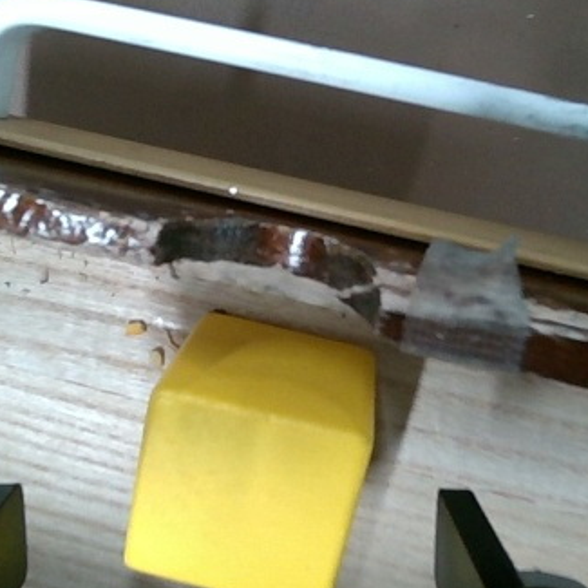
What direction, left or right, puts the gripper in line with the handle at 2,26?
Left, as far as I can tell.
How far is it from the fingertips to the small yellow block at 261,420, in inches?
About 1.1 inches straight-line.
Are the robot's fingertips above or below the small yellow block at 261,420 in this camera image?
In the camera image, the robot's fingertips are below the small yellow block at 261,420.
